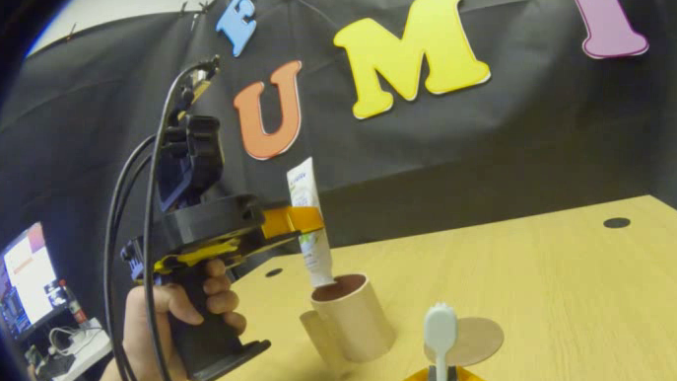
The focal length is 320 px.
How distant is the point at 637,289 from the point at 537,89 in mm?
530

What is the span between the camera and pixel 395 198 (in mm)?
831

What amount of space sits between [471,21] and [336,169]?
1.913 feet

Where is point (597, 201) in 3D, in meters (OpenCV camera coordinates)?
(0.596, 0.013, 0.554)

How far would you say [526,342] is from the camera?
26.4 cm

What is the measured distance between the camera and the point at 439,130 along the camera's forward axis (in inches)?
28.81

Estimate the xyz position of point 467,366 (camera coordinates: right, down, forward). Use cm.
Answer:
(12.6, 21.6, 26.9)

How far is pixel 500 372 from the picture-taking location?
237mm

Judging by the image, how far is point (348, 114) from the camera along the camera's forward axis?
2.875 feet

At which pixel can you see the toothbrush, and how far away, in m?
(440, 339), 0.112 m

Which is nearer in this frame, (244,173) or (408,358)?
(408,358)

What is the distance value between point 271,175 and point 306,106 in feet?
0.942

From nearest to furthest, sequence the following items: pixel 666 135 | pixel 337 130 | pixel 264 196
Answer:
pixel 666 135
pixel 337 130
pixel 264 196

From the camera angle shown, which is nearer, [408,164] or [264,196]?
[408,164]

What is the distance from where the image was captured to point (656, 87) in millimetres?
388

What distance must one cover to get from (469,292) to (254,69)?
3.673 ft

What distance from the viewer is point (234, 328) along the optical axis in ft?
0.762

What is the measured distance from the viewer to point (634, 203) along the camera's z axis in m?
0.482

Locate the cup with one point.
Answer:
(351, 317)
